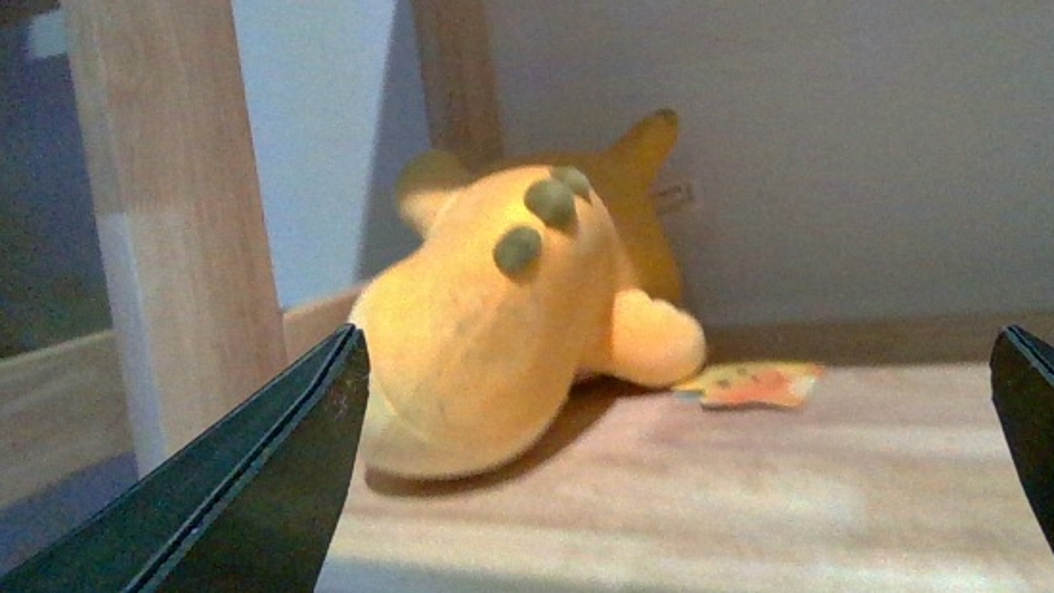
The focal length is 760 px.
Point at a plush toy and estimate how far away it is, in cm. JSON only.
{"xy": [538, 285], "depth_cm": 29.7}
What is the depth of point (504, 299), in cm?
28.9
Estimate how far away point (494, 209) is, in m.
0.31
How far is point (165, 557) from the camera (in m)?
0.06
